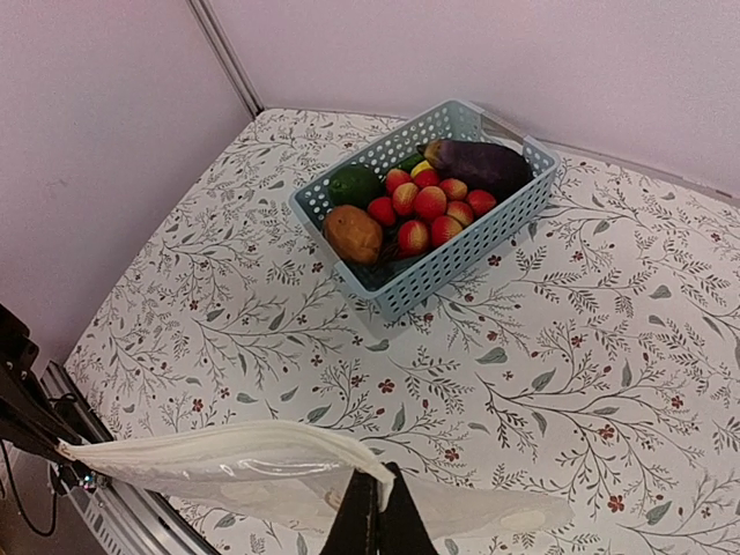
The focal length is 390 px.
Distance of the spot at (604, 423) from the lens?
=> In this image, the depth of the spot at (604, 423) is roughly 34 cm.
Estimate the true distance between the spot at (217, 42) and the spot at (604, 423).
=> The segment joining the spot at (217, 42) and the spot at (604, 423) has a length of 94 cm.
Depth to the spot at (160, 280), please.
=> Looking through the camera, the spot at (160, 280) is about 62 cm away.
What's the camera's distance to the spot at (450, 221)?
=> The spot at (450, 221) has a depth from the camera of 42 cm.
Can you tell how far the spot at (105, 276) is from the camera?
=> The spot at (105, 276) lies at roughly 68 cm from the camera.
What's the additional depth of the spot at (217, 42) compared with the spot at (535, 21)?
=> The additional distance from the camera to the spot at (217, 42), beyond the spot at (535, 21), is 29 cm.
Does the gap between the lens and the spot at (141, 435) exceed 20 cm? True or false?
=> true
